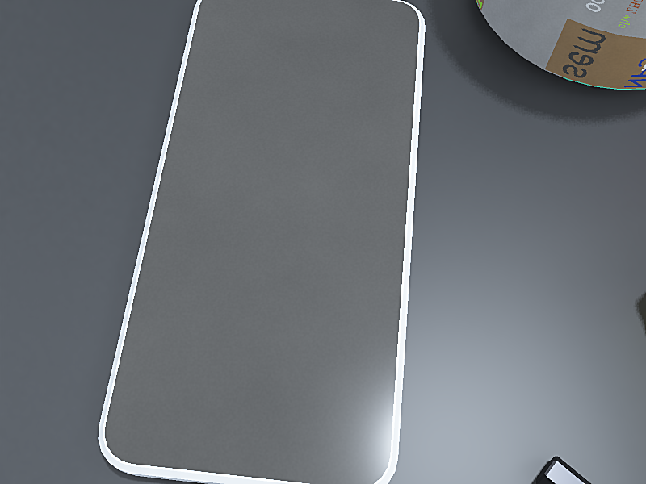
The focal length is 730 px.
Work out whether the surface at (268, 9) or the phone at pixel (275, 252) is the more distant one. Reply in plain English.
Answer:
It would be the surface at (268, 9).
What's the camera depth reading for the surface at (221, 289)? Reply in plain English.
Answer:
19.1 centimetres or so.
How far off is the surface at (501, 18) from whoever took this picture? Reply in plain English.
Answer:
Maybe 22.2 centimetres.
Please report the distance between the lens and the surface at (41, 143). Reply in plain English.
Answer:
Roughly 21.9 centimetres from the viewpoint.
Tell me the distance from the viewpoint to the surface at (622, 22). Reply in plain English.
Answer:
Approximately 19.5 centimetres.
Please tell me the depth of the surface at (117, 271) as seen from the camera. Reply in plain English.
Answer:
Maybe 20.2 centimetres.
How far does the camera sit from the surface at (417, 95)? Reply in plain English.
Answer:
It's about 21.7 centimetres away.
